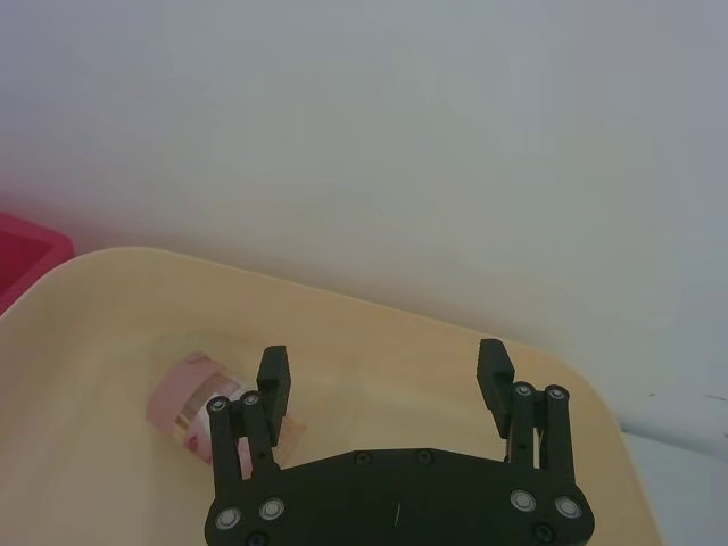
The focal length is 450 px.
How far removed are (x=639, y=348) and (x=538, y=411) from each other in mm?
219

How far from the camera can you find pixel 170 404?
26.3 centimetres

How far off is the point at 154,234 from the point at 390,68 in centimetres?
20.4

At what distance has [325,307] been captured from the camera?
28.1 cm

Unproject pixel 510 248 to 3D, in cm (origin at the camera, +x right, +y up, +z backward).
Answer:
(9.1, 1.5, -28.2)

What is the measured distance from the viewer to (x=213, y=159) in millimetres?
271

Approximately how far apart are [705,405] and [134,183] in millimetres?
454

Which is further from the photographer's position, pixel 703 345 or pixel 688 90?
pixel 703 345

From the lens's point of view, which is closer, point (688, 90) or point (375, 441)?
point (688, 90)

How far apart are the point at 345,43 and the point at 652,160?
16.9cm

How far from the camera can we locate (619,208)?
0.252 meters

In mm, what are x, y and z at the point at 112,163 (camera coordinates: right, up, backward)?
(-163, 71, -285)

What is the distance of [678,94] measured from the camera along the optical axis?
21.0 centimetres

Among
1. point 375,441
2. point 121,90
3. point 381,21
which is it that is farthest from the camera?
point 375,441

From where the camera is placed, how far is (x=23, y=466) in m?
0.232

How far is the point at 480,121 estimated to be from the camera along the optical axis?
0.232 metres

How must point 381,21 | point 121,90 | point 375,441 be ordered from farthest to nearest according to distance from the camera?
point 375,441, point 121,90, point 381,21

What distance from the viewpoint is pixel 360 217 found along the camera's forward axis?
0.924ft

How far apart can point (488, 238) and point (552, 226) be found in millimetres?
38

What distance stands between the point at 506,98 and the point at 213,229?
0.203 metres

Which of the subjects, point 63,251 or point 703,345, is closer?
point 63,251

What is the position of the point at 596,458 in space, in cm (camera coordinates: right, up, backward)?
(15.4, -12.4, -29.6)

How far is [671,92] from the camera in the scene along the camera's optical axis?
8.28 inches
